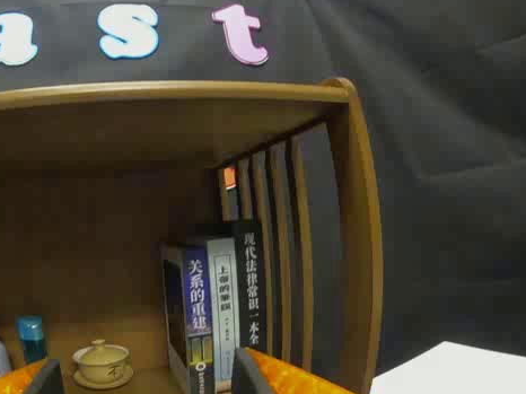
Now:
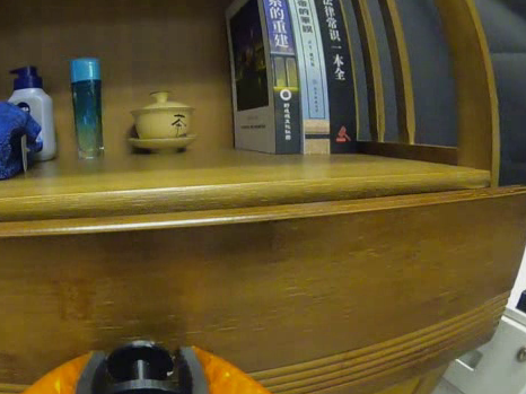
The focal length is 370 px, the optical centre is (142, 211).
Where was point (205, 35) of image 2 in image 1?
[144, 264]
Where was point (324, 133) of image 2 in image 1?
[231, 389]
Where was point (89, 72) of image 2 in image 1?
[35, 334]
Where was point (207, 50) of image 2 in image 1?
[145, 279]
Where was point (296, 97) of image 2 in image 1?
[210, 367]
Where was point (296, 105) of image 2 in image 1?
[210, 372]
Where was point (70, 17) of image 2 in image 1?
[13, 250]
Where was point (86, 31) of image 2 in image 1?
[29, 265]
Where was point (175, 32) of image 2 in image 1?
[112, 264]
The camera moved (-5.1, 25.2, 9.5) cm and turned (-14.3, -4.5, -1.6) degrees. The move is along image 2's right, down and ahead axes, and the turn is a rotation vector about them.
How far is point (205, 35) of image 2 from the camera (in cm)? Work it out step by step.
Match in image 1: (144, 264)
Lens distortion: too large to triangulate
Depth ≈ 48.6 cm
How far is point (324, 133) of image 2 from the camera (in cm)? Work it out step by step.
Match in image 1: (231, 389)
Lens distortion: too large to triangulate
Depth ≈ 35.9 cm
